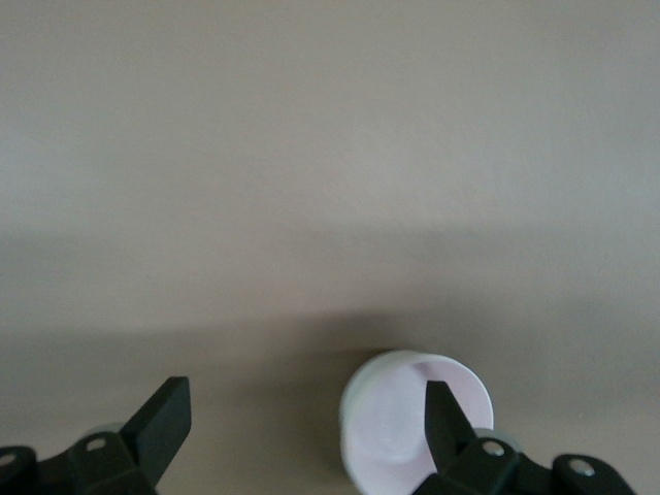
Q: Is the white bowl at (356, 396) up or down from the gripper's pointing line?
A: The gripper should go down.
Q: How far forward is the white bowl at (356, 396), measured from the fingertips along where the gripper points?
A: 11.9 cm from the fingertips.
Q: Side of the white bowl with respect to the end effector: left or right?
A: Right, no doubt.
